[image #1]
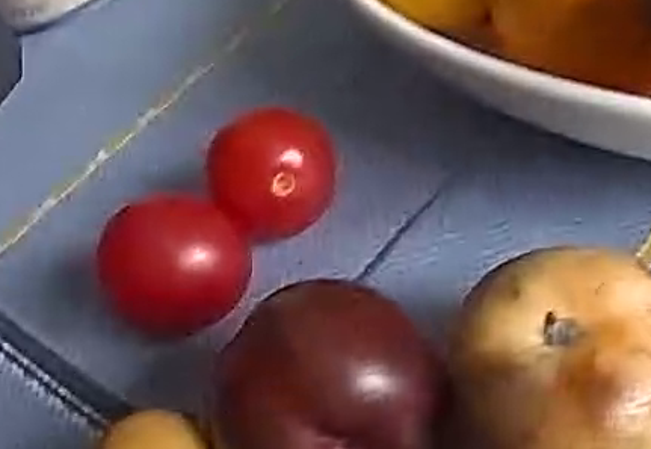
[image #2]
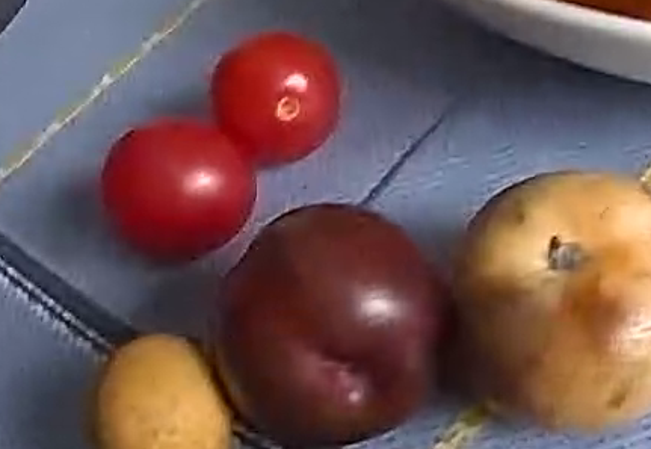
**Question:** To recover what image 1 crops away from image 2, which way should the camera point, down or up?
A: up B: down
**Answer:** B

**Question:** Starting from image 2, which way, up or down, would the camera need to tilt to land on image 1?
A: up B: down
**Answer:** A

